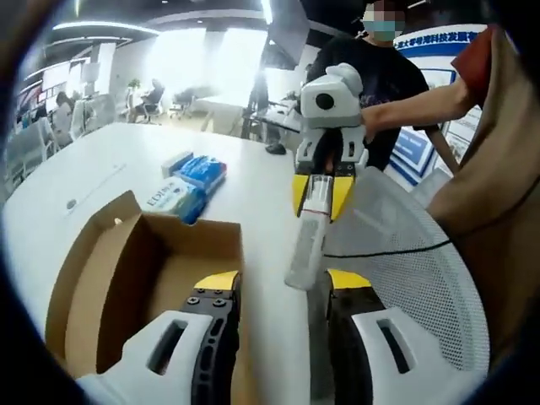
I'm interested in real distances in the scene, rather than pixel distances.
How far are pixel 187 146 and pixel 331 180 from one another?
62.9 cm

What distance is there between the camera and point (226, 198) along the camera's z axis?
1.400ft

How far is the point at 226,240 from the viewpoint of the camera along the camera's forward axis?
25.2 cm

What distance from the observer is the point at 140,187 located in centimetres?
36.1

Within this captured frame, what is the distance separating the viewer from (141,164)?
0.45 metres

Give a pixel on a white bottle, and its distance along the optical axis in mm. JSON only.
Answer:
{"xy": [305, 239], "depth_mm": 172}

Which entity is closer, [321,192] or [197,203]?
[321,192]

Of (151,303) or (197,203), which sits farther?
(197,203)

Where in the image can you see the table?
(101, 170)

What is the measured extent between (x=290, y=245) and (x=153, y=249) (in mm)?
257

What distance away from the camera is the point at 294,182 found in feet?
0.69

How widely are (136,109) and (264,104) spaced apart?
3.04m

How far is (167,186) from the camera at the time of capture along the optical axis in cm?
29.7

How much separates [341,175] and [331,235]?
180 millimetres

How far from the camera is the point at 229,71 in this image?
3722 millimetres

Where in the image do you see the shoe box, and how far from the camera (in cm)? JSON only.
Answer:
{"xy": [138, 283], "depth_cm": 16.5}

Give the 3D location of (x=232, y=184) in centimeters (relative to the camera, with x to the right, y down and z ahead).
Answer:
(-12.5, -3.3, 48.5)

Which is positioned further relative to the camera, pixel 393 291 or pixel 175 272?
pixel 175 272

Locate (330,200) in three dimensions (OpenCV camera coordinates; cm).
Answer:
(5.4, 0.4, 17.9)

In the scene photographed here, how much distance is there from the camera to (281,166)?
2.213ft
